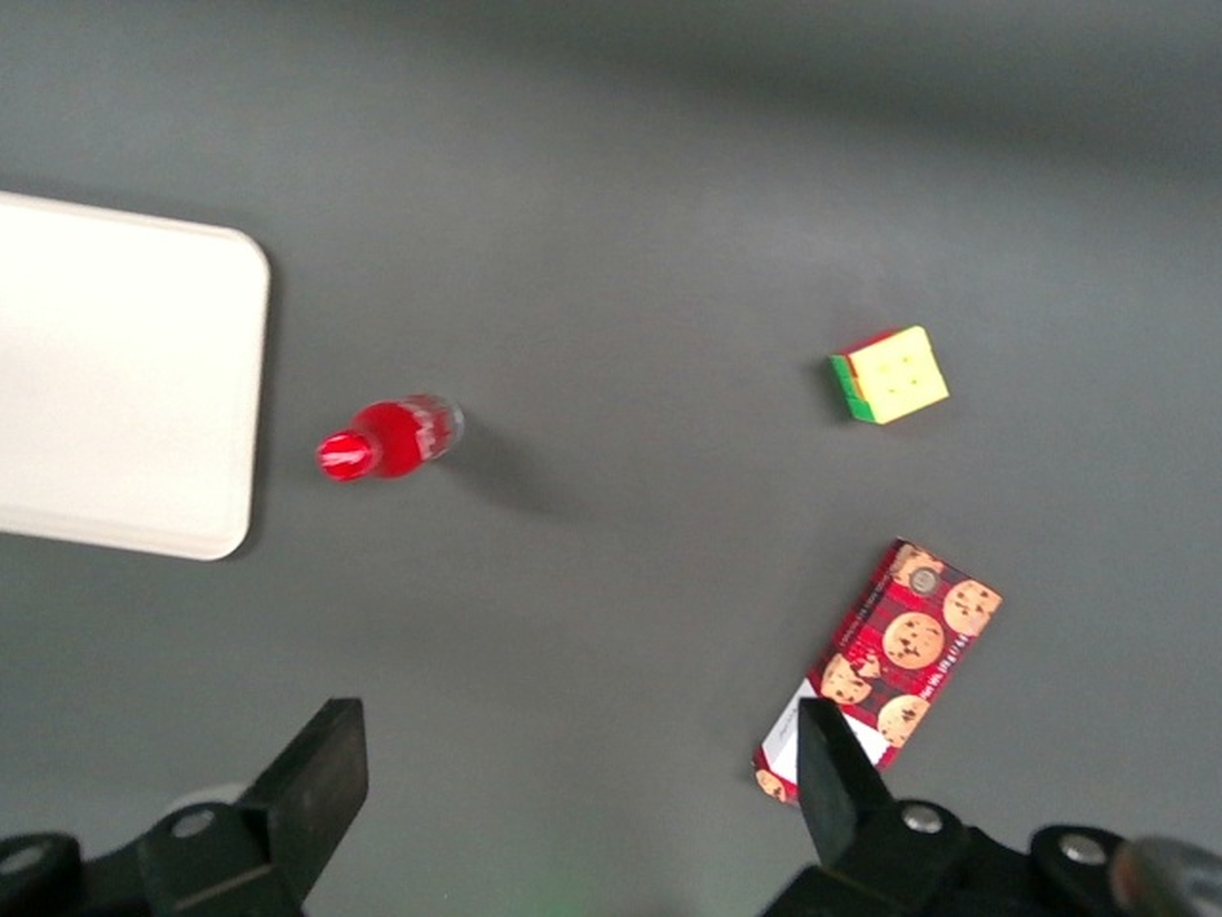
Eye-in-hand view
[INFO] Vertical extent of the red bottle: 7.4 in
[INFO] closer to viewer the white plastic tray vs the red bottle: the red bottle
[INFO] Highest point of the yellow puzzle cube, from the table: 2.2 in
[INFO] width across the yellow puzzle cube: 2.6 in
